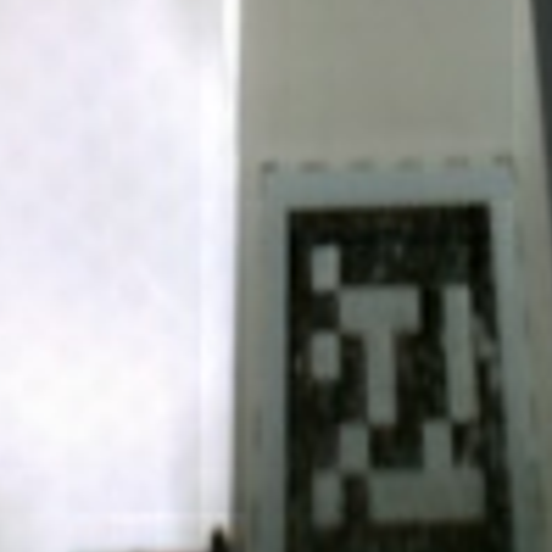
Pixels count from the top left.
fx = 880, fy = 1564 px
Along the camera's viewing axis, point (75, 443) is 256 mm out.
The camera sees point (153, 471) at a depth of 261 mm.
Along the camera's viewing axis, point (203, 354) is 247 mm out.
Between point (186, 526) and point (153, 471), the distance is 16 mm.
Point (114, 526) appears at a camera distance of 267 mm.
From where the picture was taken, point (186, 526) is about 269 mm away.
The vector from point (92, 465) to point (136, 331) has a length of 30 mm.
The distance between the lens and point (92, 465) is 259 mm.
